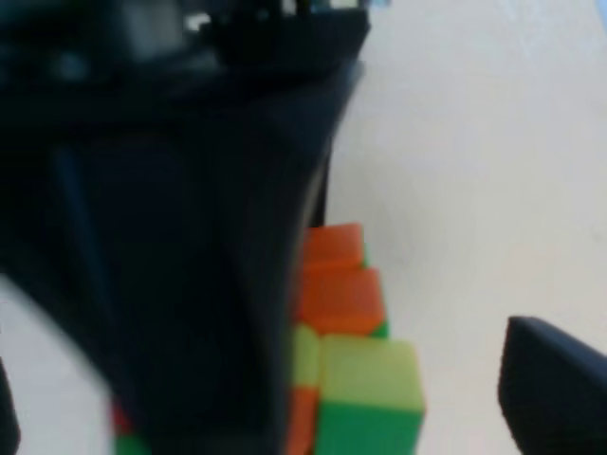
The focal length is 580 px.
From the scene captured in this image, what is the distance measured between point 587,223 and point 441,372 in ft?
0.60

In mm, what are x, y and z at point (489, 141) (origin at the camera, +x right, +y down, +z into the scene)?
(156, -85, 506)

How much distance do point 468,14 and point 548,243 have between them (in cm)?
25.5

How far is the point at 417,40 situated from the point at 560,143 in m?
0.16

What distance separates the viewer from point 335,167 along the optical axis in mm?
464

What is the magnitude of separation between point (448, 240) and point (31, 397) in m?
0.31

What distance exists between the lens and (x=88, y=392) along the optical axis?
0.36m

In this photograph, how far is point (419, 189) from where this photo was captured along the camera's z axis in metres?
0.47

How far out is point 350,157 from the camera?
47.2cm

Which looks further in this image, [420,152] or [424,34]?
[424,34]

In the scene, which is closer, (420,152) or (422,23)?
(420,152)

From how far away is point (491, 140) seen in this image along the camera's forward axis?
1.664 feet

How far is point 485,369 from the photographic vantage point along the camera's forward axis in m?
0.42

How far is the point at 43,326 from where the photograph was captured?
0.37 metres

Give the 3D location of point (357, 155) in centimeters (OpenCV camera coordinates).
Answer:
(3.9, -6.8, 47.4)

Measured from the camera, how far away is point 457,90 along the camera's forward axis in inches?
20.74

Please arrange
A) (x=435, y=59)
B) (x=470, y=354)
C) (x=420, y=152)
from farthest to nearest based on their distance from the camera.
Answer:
(x=435, y=59) > (x=420, y=152) > (x=470, y=354)
